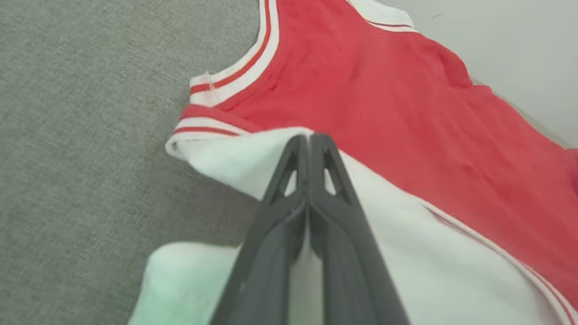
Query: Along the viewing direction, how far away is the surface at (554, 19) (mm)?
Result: 590 millimeters from the camera.
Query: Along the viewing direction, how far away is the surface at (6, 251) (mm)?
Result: 140 millimeters from the camera.
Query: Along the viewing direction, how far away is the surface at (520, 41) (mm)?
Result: 626 millimeters from the camera.
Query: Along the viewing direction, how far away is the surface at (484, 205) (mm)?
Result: 291 millimeters from the camera.
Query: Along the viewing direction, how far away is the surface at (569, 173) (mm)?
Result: 419 millimeters from the camera.
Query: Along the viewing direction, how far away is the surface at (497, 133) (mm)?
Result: 385 millimeters from the camera.
